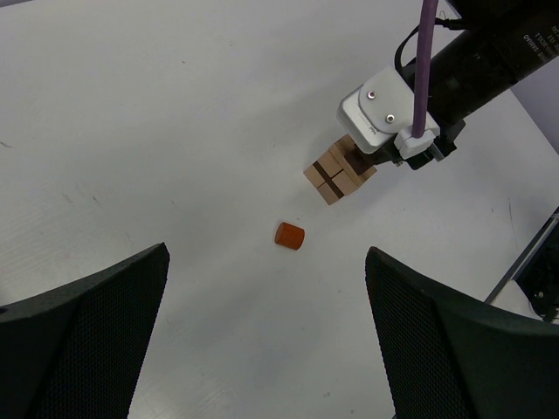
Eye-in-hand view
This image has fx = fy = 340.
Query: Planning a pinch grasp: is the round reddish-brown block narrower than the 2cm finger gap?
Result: no
